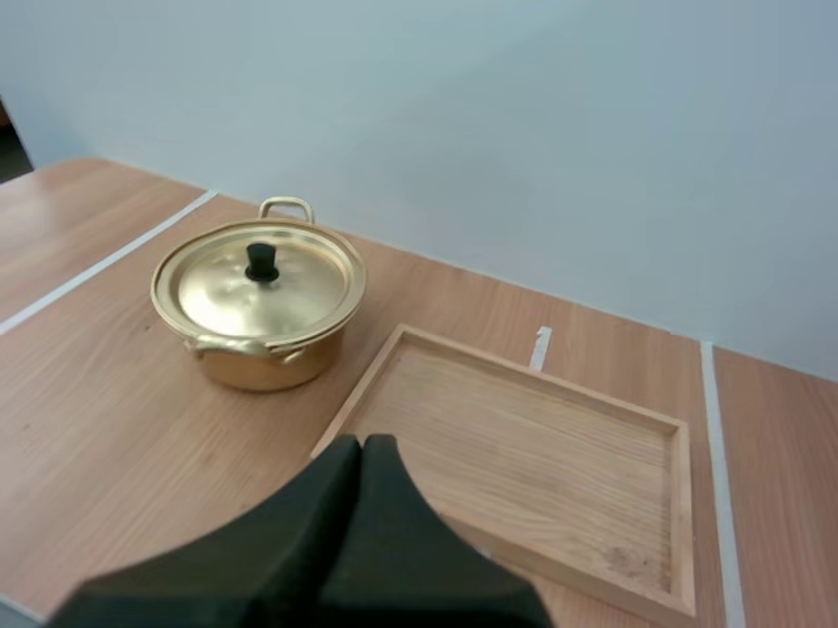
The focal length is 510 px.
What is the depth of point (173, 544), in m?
0.318
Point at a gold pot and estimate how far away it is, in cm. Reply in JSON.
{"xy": [259, 295], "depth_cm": 39.6}
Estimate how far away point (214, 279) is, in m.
0.408
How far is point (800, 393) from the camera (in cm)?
48.8
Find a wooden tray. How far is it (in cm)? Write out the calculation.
Position in the image: (563, 478)
Opposite edges: (353, 391), (692, 532)
Size in pixels = sqrt((692 - 353)^2 + (532 - 391)^2) = 367 px
Real size: about 25.9 cm
Distance from the camera = focal length * real size / size in pixels = 510 * 25.9 / 367 = 36.0 cm
